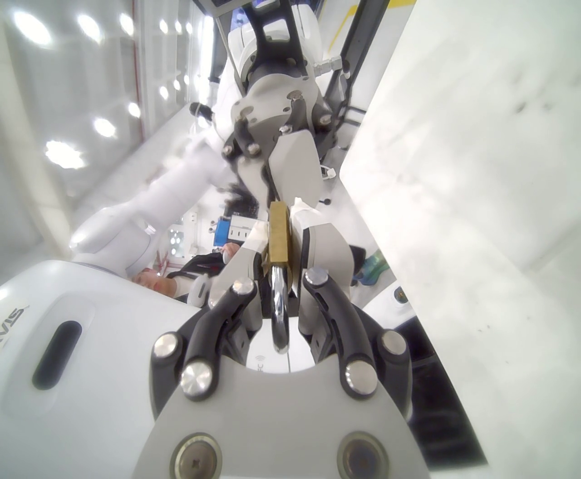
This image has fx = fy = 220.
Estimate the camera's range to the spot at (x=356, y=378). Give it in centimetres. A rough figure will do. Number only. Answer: 6
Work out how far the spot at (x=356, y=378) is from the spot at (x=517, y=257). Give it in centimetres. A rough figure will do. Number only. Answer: 22
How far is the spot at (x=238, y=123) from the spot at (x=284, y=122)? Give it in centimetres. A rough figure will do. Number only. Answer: 3
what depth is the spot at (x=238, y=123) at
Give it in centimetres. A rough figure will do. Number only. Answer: 16
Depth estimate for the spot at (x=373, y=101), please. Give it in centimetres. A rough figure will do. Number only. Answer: 45
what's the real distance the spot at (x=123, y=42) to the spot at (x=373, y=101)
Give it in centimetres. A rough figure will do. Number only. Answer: 529
